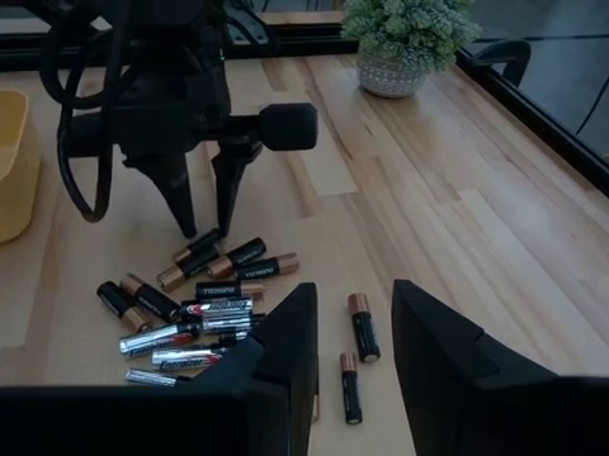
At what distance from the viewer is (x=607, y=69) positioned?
106.02 inches

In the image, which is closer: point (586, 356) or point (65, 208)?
point (586, 356)

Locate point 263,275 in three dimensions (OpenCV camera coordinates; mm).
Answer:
(-31, 36, 314)

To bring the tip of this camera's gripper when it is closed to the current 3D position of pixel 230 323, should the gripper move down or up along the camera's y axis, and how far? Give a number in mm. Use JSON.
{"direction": "down", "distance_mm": 46}

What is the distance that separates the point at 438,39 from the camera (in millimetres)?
451

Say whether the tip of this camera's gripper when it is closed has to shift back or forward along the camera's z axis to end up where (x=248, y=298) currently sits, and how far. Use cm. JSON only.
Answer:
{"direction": "forward", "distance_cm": 18.5}

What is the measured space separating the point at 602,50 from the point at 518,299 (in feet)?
11.55

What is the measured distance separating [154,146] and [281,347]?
21.0cm

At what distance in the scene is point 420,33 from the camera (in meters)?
0.45

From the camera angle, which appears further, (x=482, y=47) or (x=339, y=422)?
(x=482, y=47)

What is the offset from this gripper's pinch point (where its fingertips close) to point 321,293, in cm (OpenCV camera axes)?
(0.2, 3.0, 20.3)

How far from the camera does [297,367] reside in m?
0.07

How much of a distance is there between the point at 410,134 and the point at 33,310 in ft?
1.31

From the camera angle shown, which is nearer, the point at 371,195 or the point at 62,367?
the point at 62,367

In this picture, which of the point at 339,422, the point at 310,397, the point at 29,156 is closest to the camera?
the point at 310,397

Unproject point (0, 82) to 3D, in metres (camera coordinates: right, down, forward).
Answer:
(-0.369, -0.176, 0.502)

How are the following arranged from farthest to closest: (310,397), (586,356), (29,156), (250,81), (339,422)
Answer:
(250,81), (29,156), (586,356), (339,422), (310,397)

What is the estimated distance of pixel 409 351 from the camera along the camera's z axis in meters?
0.09

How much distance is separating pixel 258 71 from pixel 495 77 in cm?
32.3

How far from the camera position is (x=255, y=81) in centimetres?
54.3

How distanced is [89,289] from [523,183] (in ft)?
1.36

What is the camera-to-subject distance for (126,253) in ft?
1.07

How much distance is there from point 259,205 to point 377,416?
7.97 inches

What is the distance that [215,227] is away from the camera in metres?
0.35

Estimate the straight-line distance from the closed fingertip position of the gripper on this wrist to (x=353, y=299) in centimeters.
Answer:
19.4

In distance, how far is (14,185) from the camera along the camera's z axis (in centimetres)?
31.2

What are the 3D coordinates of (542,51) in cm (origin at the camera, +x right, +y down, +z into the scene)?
(164.8, -122.6, 283.9)
